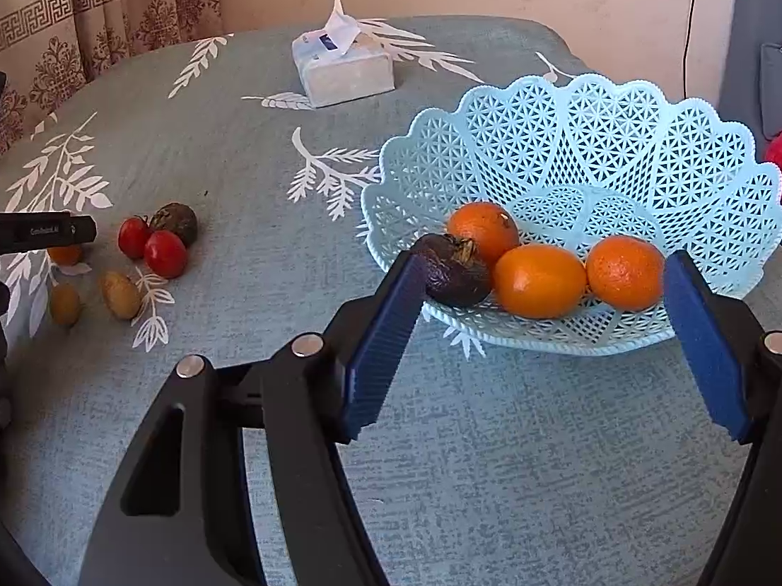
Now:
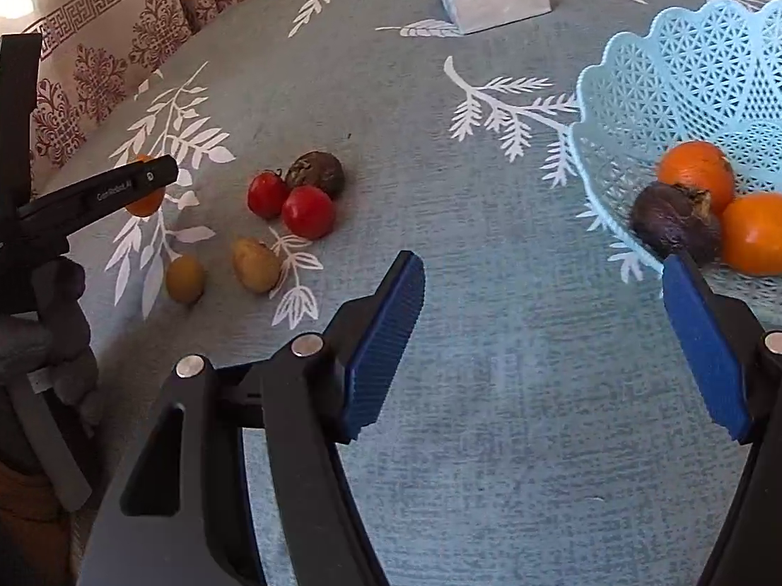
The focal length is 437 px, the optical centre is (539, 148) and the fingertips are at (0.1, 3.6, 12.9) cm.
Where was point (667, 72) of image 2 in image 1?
[473, 144]
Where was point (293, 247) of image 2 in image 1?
[153, 284]
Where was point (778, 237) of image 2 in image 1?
[547, 283]
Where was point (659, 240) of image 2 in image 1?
[422, 280]
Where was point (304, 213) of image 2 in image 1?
[162, 254]
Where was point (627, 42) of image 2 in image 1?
[434, 117]
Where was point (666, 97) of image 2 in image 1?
[470, 166]
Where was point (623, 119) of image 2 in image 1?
[425, 185]
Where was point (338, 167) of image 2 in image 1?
[193, 218]
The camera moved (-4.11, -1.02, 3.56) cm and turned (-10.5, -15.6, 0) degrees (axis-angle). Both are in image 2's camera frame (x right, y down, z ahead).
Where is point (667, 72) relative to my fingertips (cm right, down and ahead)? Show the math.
Same point in image 1: (473, 144)
Lens distortion: too large to triangulate
Depth ≈ 24.7 cm
Right of the camera ≈ 7.5 cm
Down from the camera ≈ -4.5 cm
Offset = (right, down, depth) - fingertips = (7.5, -4.5, 24.7) - (0.1, 3.6, 12.9) = (7.4, -8.1, 11.8) cm
If I closed now, would that point be between the fingertips? no
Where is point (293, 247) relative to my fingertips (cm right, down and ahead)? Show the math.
Same point in image 1: (153, 284)
Lens distortion: too large to triangulate
Depth ≈ 20.5 cm
Right of the camera ≈ -13.3 cm
Down from the camera ≈ 5.4 cm
Offset = (right, down, depth) - fingertips = (-13.3, 5.4, 20.5) - (0.1, 3.6, 12.9) = (-13.4, 1.8, 7.6) cm
If I closed now, would that point be between the fingertips? no
